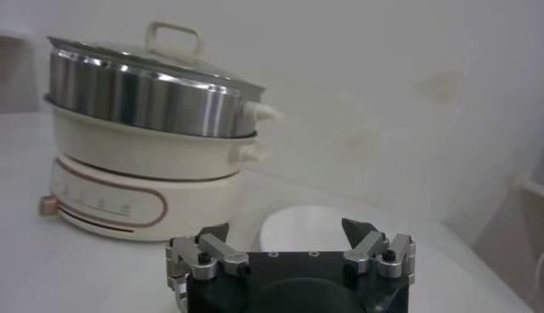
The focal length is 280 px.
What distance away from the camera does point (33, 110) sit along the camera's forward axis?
857 mm

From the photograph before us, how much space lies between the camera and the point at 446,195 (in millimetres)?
699

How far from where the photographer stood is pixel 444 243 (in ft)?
1.926

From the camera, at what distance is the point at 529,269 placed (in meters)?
0.687

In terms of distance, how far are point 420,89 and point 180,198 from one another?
0.598 metres

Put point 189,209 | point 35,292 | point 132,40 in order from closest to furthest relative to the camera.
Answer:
1. point 35,292
2. point 189,209
3. point 132,40

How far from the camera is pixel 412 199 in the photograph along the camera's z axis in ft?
2.337

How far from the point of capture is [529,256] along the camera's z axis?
68.4cm

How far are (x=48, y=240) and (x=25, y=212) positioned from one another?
2.91 inches

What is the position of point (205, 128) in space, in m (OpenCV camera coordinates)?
(-0.083, -0.041, 0.338)

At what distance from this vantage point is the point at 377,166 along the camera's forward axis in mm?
709

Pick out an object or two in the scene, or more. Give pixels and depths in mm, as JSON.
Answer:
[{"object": "plate", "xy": [314, 230], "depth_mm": 483}]

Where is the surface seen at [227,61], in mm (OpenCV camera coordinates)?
(-124, -264, 740)

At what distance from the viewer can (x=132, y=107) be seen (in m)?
0.296

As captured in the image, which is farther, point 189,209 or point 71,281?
point 189,209

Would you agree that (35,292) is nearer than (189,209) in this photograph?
Yes

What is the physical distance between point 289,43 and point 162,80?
1.575 ft

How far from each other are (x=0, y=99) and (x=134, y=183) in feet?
2.958
